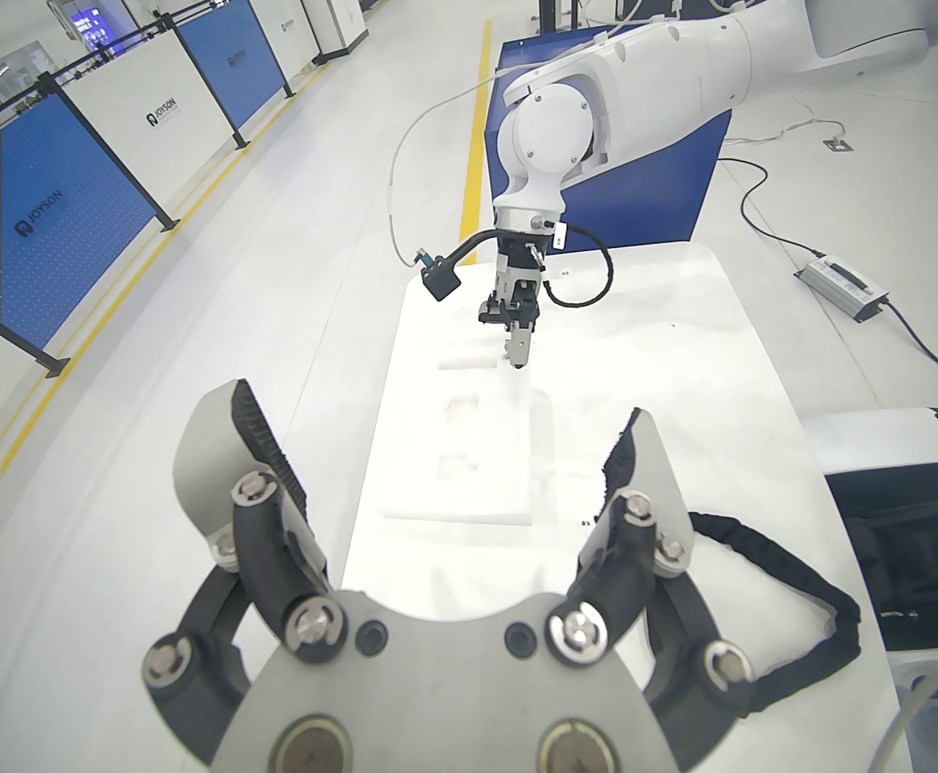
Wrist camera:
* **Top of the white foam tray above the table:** 1.5 inches
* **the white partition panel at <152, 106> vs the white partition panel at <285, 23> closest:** The white partition panel at <152, 106>
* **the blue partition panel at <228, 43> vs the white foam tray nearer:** The white foam tray
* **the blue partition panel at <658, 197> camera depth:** 25.6 inches
